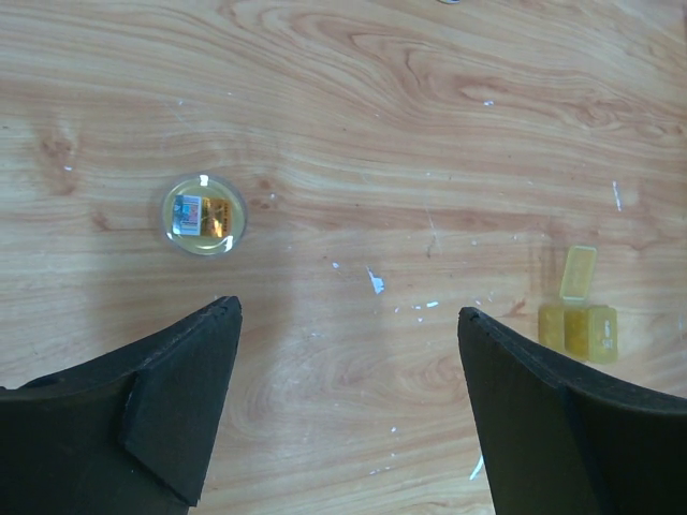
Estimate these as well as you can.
> how about the spot at (x=286, y=87), is it farther than 10 cm from the camera
Write 1 for yes and 0 for no.
1
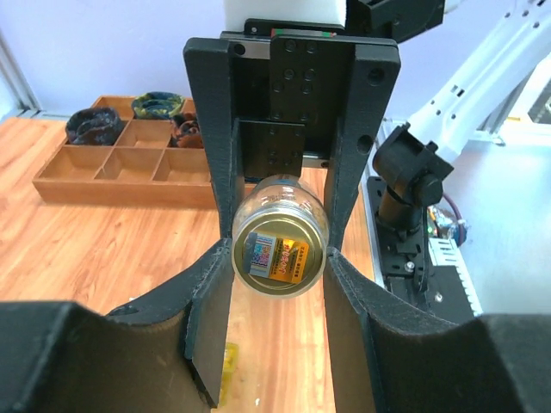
> how about the spot at (x=473, y=158), is it farther than 30 cm from the camera
Write 1 for yes and 0 for no.
1
